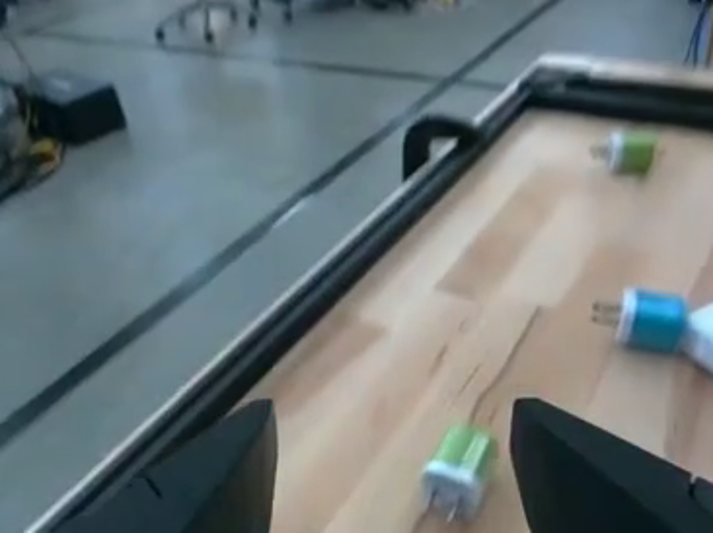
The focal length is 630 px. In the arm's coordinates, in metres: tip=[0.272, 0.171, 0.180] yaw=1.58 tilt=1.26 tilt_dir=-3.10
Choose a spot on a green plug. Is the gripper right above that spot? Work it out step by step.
Green plug: pixel (456, 469)
Spot straight below the gripper: below the image
Offset right in the image: about 0.026 m
Offset up in the image: about 0.117 m
Image right, in the arm's axes = (cos(yaw), sin(yaw)) = (cos(1.58), sin(1.58)) = (-0.009, 1.000)
Image up, in the arm's axes = (-sin(yaw), cos(yaw)) = (-1.000, -0.009)
Move = offset right * image right + offset up * image up = 0.026 * (-0.009, 1.000) + 0.117 * (-1.000, -0.009) = (-0.117, 0.025) m
Goal = tip + move = (0.272, 0.171) + (-0.117, 0.025) = (0.155, 0.196) m
Length of the move = sqrt((-0.117)^2 + 0.025^2) = 0.120 m
Lined up (within 0.02 m)? 0.120 >= 0.02, so no
